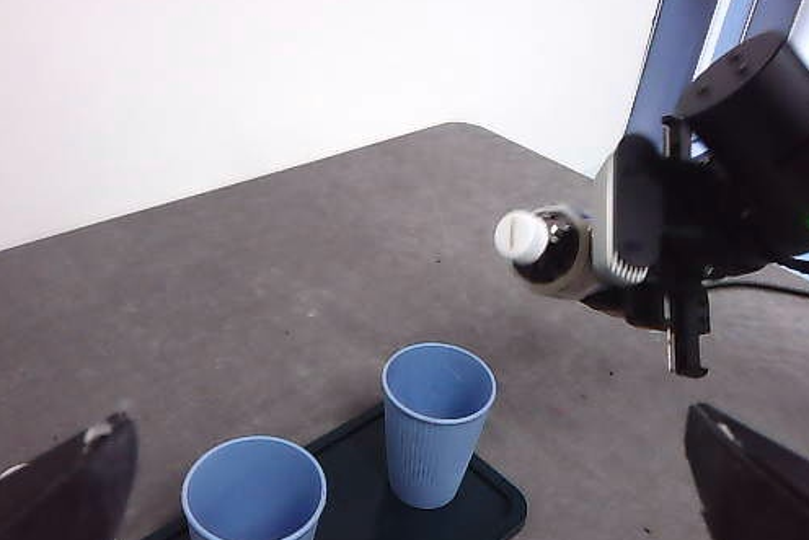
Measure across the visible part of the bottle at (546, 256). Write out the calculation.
Actual span: about 5.5 cm
Edge pixels: (540, 207), (551, 296)
Span in pixels = sqrt((551 - 540)^2 + (296 - 207)^2) = 90 px
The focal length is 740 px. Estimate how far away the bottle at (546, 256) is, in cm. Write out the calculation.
Distance from the camera = focal length * actual span / span in pixels = 740 * 5.5 / 90 = 45.2 cm
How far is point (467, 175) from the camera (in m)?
1.099
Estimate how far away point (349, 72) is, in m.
1.041
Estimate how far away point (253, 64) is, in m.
0.918
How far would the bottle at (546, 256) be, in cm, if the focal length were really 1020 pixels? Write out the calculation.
Distance from the camera = focal length * actual span / span in pixels = 1020 * 5.5 / 90 = 62.3 cm
